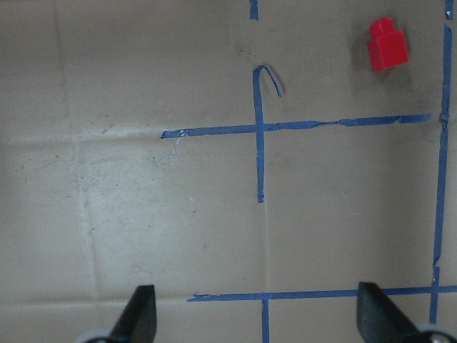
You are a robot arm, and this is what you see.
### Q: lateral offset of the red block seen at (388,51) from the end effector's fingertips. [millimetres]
Right: 171 millimetres.

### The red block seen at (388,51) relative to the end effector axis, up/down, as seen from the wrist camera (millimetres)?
Up: 171 millimetres.

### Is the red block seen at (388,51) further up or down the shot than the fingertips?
Up.

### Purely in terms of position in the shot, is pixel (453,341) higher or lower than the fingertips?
Lower.

